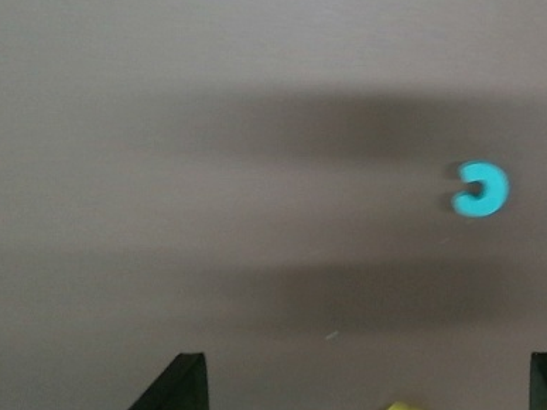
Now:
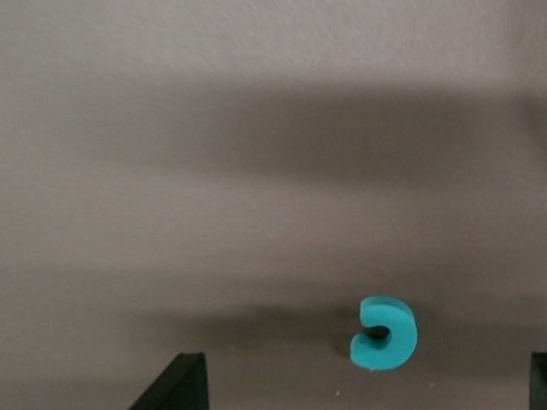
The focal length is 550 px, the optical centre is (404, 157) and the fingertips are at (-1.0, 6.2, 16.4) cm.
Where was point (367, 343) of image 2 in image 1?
[468, 195]
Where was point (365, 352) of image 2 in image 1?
[467, 201]
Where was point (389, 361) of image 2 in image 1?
[485, 207]
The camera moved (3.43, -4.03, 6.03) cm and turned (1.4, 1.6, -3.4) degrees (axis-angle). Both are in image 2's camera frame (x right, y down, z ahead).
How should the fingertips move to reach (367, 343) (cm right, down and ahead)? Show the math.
Match in image 1: (468, 195)
Lens distortion: small
Corrected for the turn = (468, 195) rotated by (-1.4, -1.6, 3.4) degrees = (450, 212)
Parallax in y = 212 − 343 = -131 px
Pixels from centre = 212 − 157 = 55 px
Depth = (focal length × move down − pixels from centre × move ahead) / parallax = (550 × (-4.03) − 55 × 6.03) / (-131) = (-2216.5 − 331.65) / (-131) = -2548.15 / (-131) = 19.5 cm
Right of the camera = (x − centre x) × depth / focal length = (367 − 404) × 19.5 / 550 = -1.3 cm
Down from the camera = (y − centre y) × depth / focal length = (343 − 157) × 19.5 / 550 = 6.6 cm
Offset = (right, down, depth) − fingertips = (-1.3, 6.6, 19.5) − (-1.0, 6.2, 16.4) = (-0.3, 0.4, 3.1) cm
Between the fingers? no
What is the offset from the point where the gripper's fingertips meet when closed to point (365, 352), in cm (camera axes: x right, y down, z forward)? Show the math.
Match in image 1: (467, 201)
Lens distortion: small
Corrected for the turn = (467, 201) rotated by (-1.4, -1.6, 3.4) degrees = (449, 218)
Parallax in y = 218 − 352 = -134 px
Pixels from centre = 218 − 157 = 61 px
Depth = (focal length × move down − pixels from centre × move ahead) / parallax = (550 × (-4.03) − 61 × 6.03) / (-134) = (-2216.5 − 367.83) / (-134) = -2584.33 / (-134) = 19.3 cm
Right of the camera = (x − centre x) × depth / focal length = (365 − 404) × 19.3 / 550 = -1.4 cm
Down from the camera = (y − centre y) × depth / focal length = (352 − 157) × 19.3 / 550 = 6.8 cm
Offset = (right, down, depth) − fingertips = (-1.4, 6.8, 19.3) − (-1.0, 6.2, 16.4) = (-0.4, 0.6, 2.9) cm
Between the fingers? no
